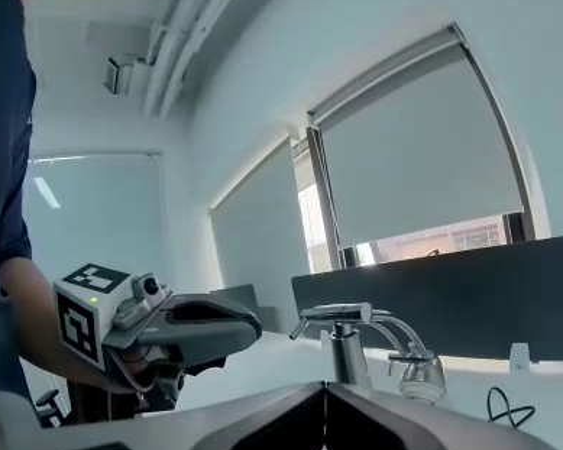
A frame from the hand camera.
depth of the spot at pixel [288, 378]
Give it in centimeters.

50.2 centimeters.

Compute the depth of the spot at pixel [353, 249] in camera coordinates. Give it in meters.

1.019 meters.

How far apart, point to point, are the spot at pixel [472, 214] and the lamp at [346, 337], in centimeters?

68.7 centimeters.

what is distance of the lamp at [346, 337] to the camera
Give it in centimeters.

12.6 centimeters.

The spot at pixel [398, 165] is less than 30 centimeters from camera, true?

Nope.

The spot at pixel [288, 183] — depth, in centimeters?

118.9 centimeters.

